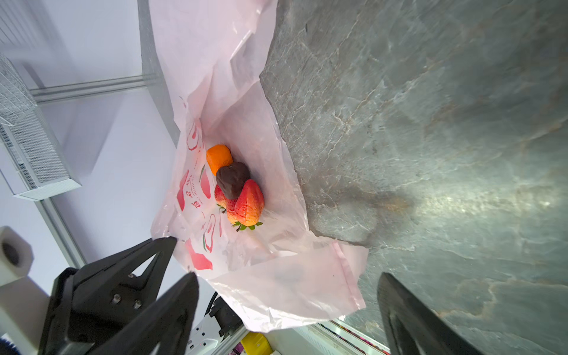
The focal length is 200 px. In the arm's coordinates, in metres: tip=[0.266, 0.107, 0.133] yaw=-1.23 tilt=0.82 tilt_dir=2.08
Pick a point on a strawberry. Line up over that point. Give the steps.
Strawberry: pixel (249, 203)
Where the gripper would land: (393, 174)
Offset right in the image ≈ -0.183 m
Offset up in the image ≈ -0.130 m
Image right, in the arm's axes = (cos(yaw), sin(yaw)) = (cos(-1.23), sin(-1.23)) = (0.334, -0.942)
Image up, in the arm's axes = (-sin(yaw), cos(yaw)) = (0.942, 0.334)
Move = offset right × image right + offset up × image up = -0.183 × (0.334, -0.942) + (-0.130) × (0.942, 0.334) = (-0.184, 0.129) m
Target = tip + move = (0.266, 0.107) + (-0.184, 0.129) = (0.082, 0.236) m
Length of the move = √((-0.184)² + 0.129²) = 0.225 m
Lined up to begin with (within 0.02 m)? 0.225 ≥ 0.02, so no
